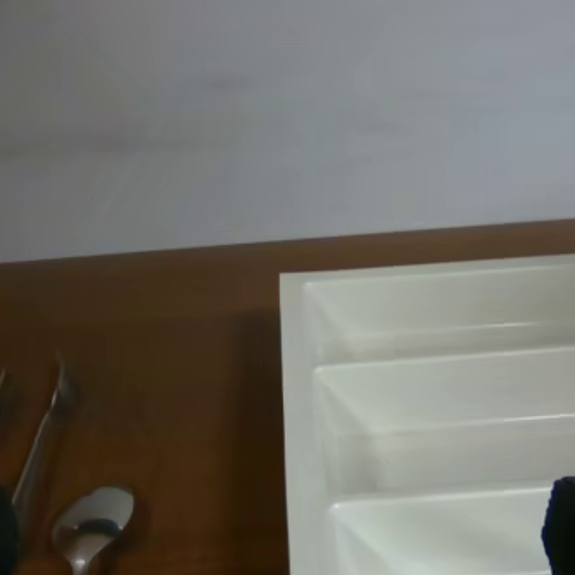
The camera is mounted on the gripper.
1. The spoon at (94,520) — left of the gripper or not?
(A) No
(B) Yes
B
2. Looking through the gripper camera, what's the vertical distance between the gripper's aim line and the spoon at (94,520)?
(A) 16 centimeters down
(B) 16 centimeters up
A
3. The spoon at (94,520) — how far ahead of the fingertips along the approach axis?
(A) 15 centimeters
(B) 9 centimeters
A
